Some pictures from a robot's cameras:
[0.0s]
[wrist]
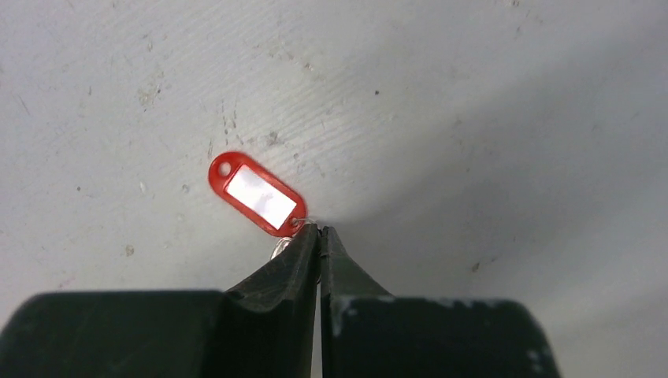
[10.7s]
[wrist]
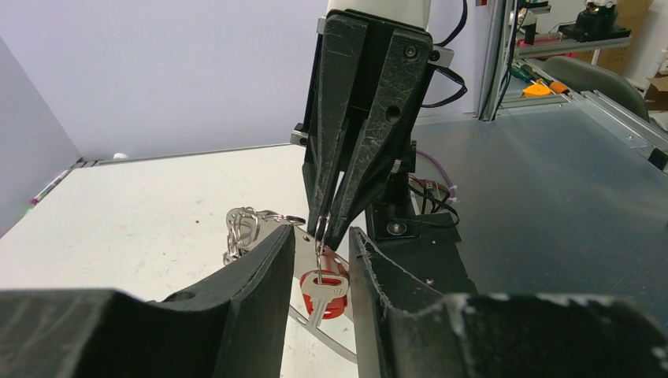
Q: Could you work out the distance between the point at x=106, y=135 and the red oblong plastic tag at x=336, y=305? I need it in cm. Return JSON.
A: {"value_cm": 93.0}
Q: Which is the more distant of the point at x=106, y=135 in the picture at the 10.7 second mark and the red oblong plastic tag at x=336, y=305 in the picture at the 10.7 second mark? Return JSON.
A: {"value": "point at x=106, y=135 in the picture at the 10.7 second mark"}
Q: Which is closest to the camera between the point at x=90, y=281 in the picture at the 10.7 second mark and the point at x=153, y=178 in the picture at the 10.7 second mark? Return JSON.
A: {"value": "point at x=90, y=281 in the picture at the 10.7 second mark"}
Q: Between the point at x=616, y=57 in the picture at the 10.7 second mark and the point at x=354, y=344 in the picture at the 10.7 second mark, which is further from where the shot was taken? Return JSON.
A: {"value": "point at x=616, y=57 in the picture at the 10.7 second mark"}
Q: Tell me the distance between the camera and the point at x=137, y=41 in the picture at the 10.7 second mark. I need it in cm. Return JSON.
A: {"value_cm": 72.9}
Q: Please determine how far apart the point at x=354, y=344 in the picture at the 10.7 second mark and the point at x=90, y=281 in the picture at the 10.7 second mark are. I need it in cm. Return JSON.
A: {"value_cm": 43.2}
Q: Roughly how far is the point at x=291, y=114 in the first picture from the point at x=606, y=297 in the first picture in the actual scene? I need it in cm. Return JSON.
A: {"value_cm": 15.4}
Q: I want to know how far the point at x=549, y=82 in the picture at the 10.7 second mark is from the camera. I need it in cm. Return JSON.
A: {"value_cm": 92.1}
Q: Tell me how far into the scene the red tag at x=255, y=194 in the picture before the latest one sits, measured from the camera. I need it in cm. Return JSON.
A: {"value_cm": 15.4}
